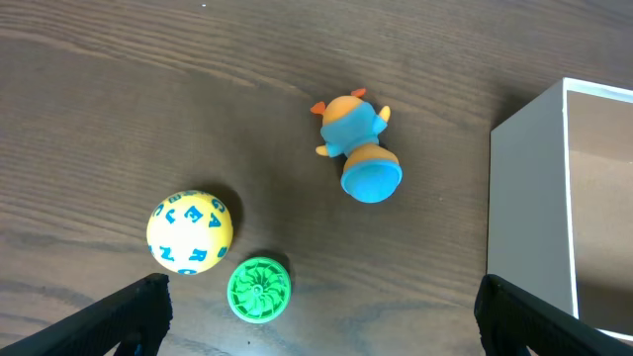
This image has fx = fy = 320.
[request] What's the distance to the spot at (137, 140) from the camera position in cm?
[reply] 31.5 cm.
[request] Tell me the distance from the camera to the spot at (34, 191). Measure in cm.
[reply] 29.4 cm.
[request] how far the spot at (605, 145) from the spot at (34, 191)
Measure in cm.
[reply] 55.5 cm.
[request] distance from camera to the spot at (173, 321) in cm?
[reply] 27.1 cm.
